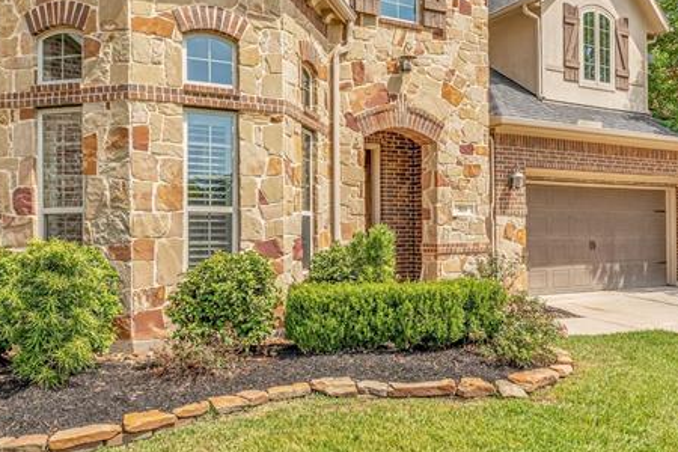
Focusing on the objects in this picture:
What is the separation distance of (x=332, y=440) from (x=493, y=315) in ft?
9.94

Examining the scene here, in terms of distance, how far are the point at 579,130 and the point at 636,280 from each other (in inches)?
170

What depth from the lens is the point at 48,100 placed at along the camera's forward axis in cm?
702

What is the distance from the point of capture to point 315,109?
870cm

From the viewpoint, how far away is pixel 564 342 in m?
7.96

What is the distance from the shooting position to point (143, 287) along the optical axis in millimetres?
6741

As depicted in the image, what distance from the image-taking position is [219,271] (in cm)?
636

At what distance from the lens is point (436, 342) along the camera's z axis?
22.8ft

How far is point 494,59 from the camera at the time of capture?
13800 mm

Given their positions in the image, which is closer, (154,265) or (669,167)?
(154,265)

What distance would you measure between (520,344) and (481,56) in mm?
6060

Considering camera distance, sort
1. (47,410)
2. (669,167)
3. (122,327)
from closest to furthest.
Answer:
(47,410) → (122,327) → (669,167)

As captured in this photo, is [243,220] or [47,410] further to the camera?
[243,220]

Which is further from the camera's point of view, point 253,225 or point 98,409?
point 253,225

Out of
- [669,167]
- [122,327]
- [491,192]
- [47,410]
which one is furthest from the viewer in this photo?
[669,167]

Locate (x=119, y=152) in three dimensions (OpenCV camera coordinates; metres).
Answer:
(-2.34, -0.80, 6.76)

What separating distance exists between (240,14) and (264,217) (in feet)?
7.81

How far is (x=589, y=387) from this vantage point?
19.8 ft

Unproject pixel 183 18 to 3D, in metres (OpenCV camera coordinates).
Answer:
(-1.72, -2.32, 6.93)

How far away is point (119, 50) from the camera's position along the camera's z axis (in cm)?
677

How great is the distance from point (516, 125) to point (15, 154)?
7942mm

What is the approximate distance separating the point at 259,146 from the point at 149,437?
3.52 m

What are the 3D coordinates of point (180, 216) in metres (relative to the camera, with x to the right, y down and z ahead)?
(-1.74, -0.12, 6.94)
